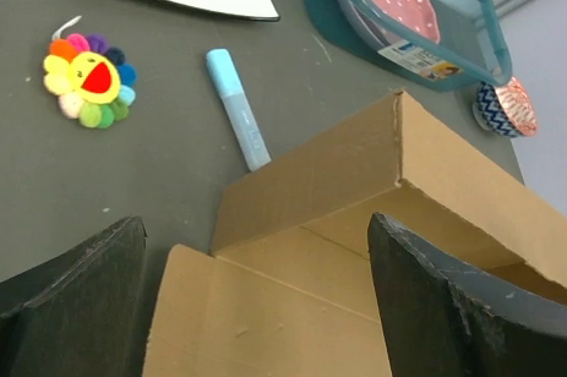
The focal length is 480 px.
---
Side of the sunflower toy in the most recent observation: left.
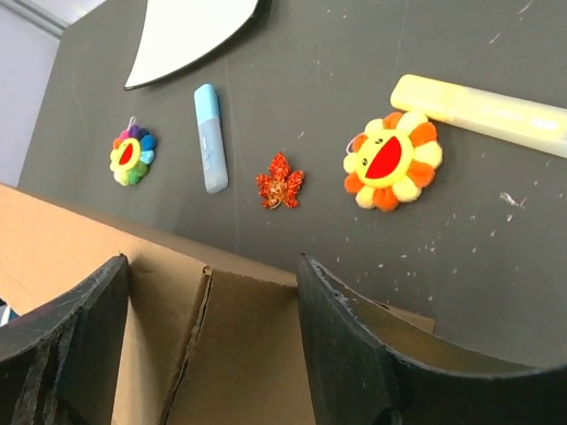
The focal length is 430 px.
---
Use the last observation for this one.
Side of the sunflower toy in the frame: right.
